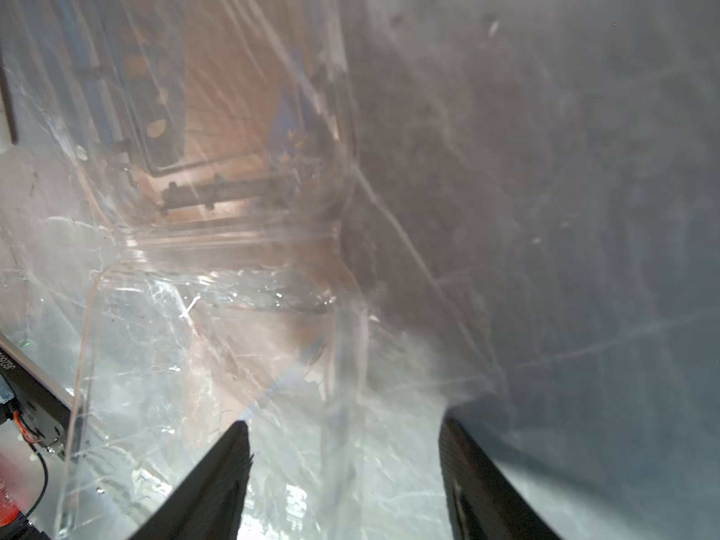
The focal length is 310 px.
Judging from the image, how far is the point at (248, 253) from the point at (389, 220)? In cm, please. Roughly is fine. 5 cm
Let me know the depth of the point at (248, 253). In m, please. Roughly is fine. 0.10 m
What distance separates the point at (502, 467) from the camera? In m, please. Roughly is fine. 0.09 m
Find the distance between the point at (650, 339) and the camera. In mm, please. 68 mm
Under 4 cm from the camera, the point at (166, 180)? no
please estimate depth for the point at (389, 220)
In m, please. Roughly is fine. 0.08 m
